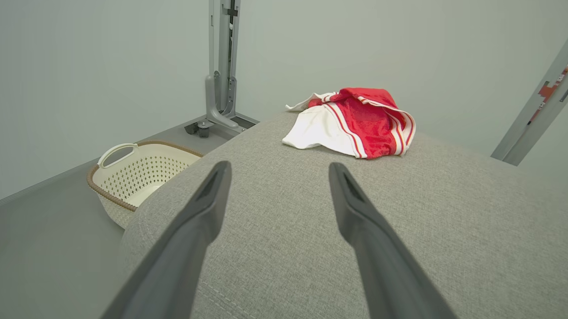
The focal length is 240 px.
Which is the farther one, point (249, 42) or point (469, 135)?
point (249, 42)

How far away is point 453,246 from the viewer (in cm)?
25.6

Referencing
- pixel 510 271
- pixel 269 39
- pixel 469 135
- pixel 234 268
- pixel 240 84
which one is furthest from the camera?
pixel 240 84

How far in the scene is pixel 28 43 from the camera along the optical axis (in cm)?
44.9

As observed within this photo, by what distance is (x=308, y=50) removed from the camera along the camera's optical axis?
0.850 m

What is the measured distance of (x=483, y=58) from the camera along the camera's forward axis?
2.108 feet

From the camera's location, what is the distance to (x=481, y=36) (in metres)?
0.626

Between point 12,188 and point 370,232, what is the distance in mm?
796

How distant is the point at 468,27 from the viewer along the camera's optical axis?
24.77 inches

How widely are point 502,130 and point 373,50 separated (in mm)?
429

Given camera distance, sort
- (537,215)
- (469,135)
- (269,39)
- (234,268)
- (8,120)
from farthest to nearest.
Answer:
(269,39), (469,135), (8,120), (537,215), (234,268)

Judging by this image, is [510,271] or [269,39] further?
[269,39]

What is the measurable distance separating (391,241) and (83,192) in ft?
2.668

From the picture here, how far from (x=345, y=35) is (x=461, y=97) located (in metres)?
0.387

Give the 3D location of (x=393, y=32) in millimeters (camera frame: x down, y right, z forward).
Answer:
(-372, 319, 714)

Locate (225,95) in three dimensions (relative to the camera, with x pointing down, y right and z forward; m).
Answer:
(-0.288, -0.264, 1.078)

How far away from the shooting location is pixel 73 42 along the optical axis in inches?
20.52

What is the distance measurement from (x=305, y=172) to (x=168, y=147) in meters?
0.513

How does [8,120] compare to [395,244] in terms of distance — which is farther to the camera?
[8,120]

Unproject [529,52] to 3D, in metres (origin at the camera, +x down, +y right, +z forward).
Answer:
(-0.265, 0.608, 0.595)

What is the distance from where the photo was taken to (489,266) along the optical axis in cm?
24.2

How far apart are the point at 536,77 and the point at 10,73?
1213 mm

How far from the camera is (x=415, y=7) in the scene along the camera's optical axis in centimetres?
66.2
